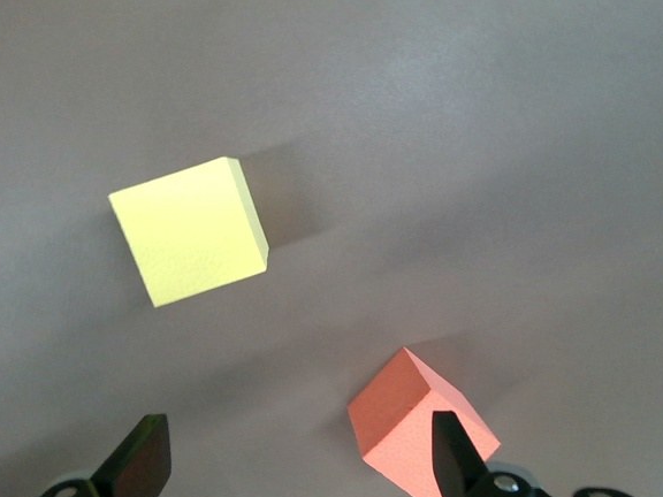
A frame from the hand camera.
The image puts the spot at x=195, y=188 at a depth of 218 mm.
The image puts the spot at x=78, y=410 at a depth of 295 mm.
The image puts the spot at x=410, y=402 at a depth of 259 mm.
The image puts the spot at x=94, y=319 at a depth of 286 mm.
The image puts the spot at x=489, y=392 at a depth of 326 mm.
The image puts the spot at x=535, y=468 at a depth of 342 mm.
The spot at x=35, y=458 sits 298 mm from the camera.
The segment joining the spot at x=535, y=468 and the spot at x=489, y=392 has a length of 80 mm.
